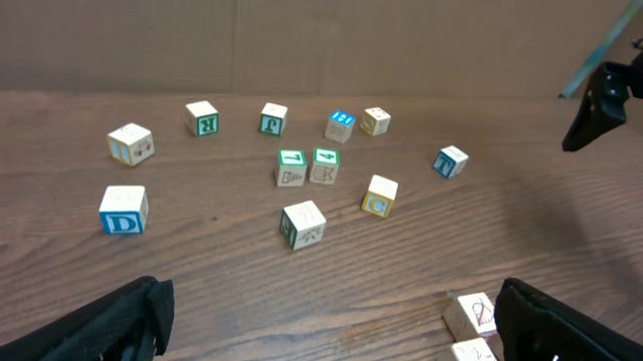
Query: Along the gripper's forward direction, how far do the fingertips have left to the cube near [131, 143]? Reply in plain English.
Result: 24.0 centimetres ahead.
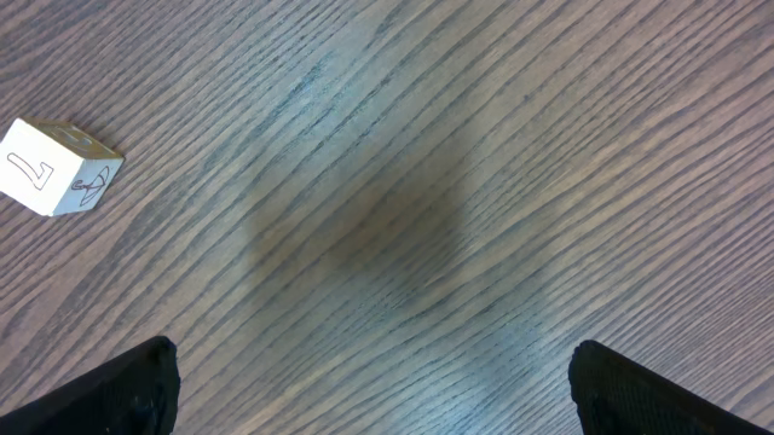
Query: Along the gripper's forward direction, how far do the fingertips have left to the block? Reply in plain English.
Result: 8.2 centimetres ahead.
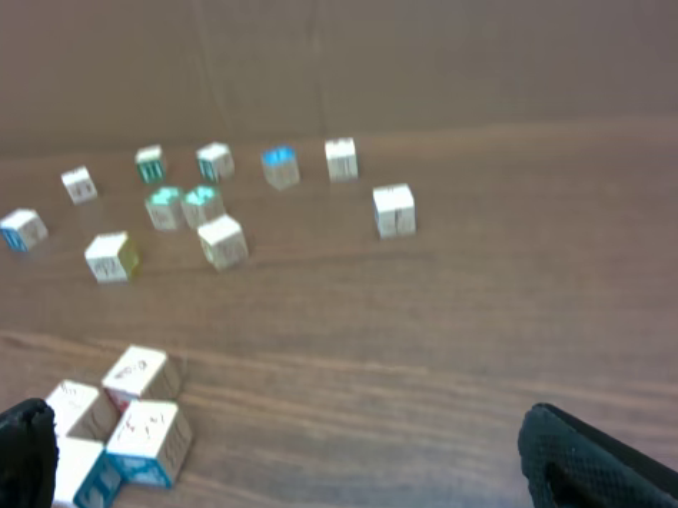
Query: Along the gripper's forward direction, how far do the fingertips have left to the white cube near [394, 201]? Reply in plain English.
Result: 29.8 centimetres ahead.
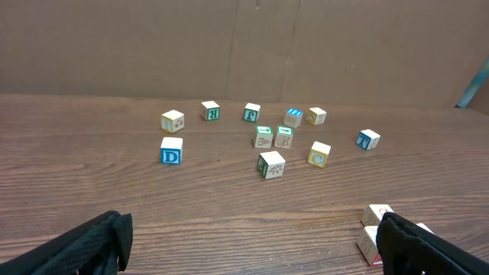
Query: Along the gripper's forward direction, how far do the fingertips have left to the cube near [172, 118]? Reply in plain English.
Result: 34.7 centimetres ahead.
